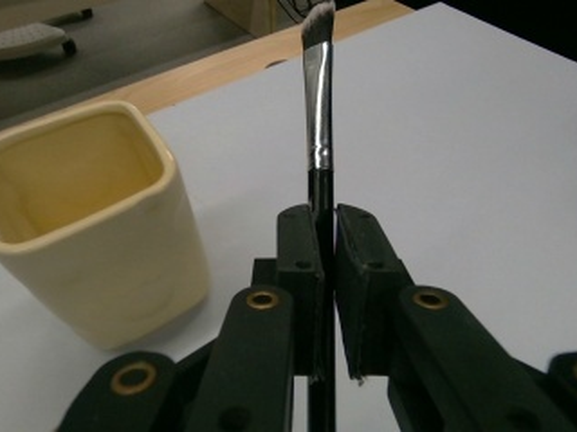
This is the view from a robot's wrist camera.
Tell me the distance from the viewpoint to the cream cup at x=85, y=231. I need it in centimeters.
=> 15 centimeters
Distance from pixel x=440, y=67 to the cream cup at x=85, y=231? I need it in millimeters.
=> 409 millimeters
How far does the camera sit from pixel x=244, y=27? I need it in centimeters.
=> 179 centimeters
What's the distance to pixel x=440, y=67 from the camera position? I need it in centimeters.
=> 43 centimeters
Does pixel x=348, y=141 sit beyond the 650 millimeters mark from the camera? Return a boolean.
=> False
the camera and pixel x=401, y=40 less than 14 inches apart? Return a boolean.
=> False
